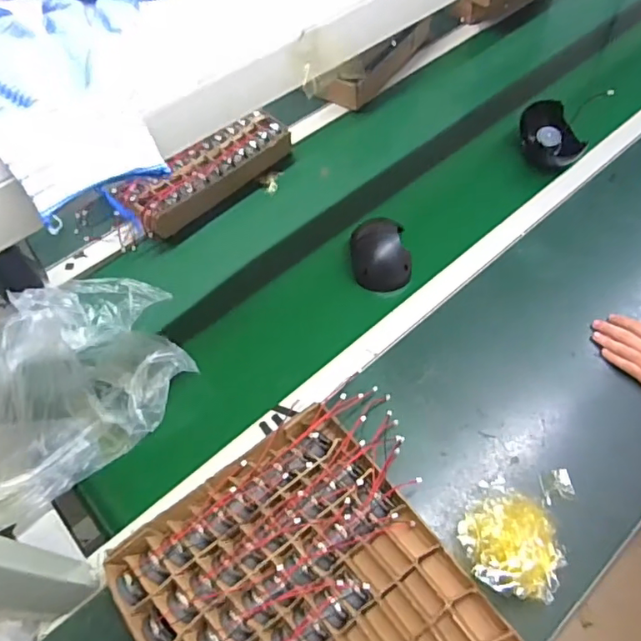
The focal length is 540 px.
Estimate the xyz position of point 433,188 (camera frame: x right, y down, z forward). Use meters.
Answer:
(0.210, -0.242, 0.982)

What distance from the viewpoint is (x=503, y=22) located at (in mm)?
1243

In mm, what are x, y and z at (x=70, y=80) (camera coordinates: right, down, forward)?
(-144, -139, 329)

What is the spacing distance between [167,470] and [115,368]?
0.163 meters

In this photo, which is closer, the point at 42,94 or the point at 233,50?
the point at 42,94

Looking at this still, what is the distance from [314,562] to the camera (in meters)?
0.608

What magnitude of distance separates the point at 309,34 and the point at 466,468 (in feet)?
1.809

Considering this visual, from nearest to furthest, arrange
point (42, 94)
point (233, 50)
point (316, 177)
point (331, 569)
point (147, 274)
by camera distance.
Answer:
1. point (42, 94)
2. point (233, 50)
3. point (331, 569)
4. point (147, 274)
5. point (316, 177)

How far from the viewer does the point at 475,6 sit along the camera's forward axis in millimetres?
1181

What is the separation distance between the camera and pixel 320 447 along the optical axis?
2.234 ft

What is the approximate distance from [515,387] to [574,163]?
48.0 centimetres

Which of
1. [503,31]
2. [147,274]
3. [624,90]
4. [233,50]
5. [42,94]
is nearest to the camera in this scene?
[42,94]

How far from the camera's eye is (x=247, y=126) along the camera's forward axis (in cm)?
101.6

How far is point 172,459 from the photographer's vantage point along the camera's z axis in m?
0.799

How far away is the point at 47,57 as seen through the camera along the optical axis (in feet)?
1.114

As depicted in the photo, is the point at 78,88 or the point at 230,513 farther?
the point at 230,513

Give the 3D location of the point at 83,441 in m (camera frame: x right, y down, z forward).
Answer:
(-0.333, 0.173, 0.792)

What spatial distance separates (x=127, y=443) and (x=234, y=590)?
272 millimetres

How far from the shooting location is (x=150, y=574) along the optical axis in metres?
0.622

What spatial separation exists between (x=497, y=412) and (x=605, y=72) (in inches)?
59.74

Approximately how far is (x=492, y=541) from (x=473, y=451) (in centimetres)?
15.8

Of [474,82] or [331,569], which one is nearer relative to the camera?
[331,569]

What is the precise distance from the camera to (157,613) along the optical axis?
0.598 m
